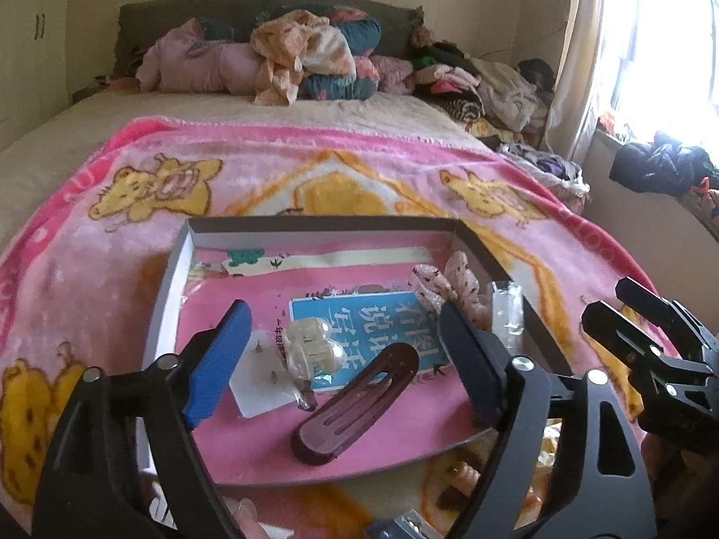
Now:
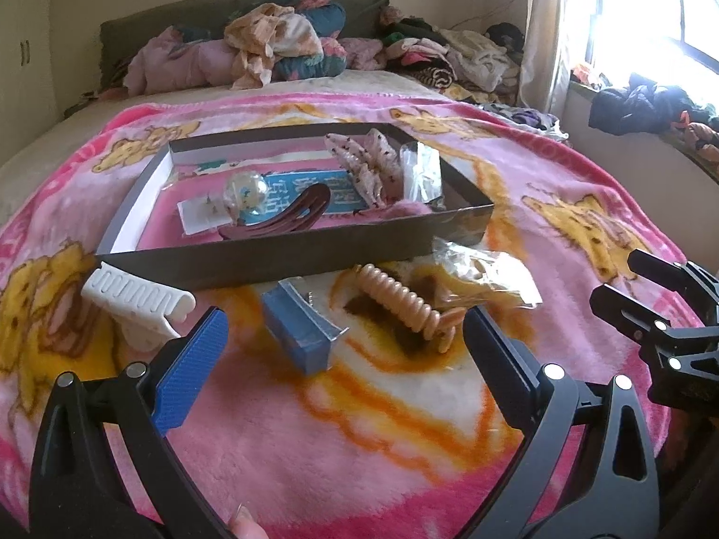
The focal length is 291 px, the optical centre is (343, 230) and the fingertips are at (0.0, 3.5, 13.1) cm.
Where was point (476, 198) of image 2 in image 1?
[550, 349]
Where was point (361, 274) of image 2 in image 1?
[457, 476]
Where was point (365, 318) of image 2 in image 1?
[453, 510]
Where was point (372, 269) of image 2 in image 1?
[467, 470]
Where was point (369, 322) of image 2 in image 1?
[456, 512]
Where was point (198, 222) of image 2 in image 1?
[255, 393]
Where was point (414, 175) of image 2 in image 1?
[502, 328]
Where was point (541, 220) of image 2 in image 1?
[595, 358]
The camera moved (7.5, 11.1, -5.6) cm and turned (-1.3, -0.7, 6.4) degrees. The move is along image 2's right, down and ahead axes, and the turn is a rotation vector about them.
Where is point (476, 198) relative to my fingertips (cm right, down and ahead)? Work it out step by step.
Match in image 1: (550, 349)
Lens distortion: too large to triangulate
Estimated depth ≈ 23.0 cm
Right of the camera ≈ 11.5 cm
Down from the camera ≈ -2.8 cm
Offset = (right, down, depth) - fingertips = (11.5, -2.8, 23.0) - (0.0, 3.5, 13.1) = (11.5, -6.3, 9.9) cm
Between the fingers? no
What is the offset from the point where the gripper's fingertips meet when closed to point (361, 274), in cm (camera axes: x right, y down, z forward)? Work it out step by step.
Match in image 1: (457, 476)
Lens distortion: too large to triangulate
Estimated depth ≈ 17.4 cm
Right of the camera = (x - centre x) · depth / focal length = (361 - 343) · 17.4 / 291 = 1.1 cm
Down from the camera = (y - centre y) · depth / focal length = (274 - 230) · 17.4 / 291 = 2.6 cm
Offset = (right, down, depth) - fingertips = (1.1, 2.6, 17.4) - (0.0, 3.5, 13.1) = (1.1, -0.9, 4.3) cm
Between the fingers? no
